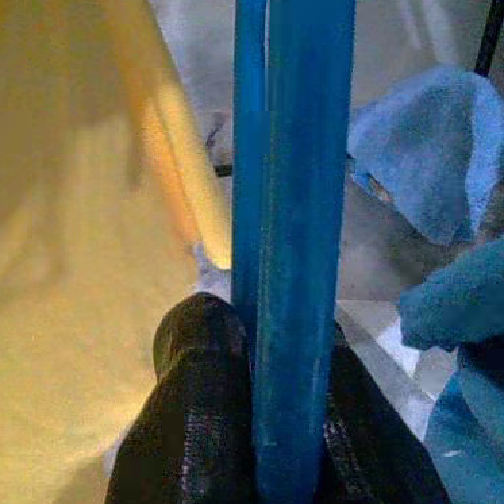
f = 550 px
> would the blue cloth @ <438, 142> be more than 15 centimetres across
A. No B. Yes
B
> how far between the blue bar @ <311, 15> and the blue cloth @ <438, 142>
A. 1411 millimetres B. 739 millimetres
B
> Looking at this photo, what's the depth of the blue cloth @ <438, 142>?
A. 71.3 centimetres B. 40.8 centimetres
A
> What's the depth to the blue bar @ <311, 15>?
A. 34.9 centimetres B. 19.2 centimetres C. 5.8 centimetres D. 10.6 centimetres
C
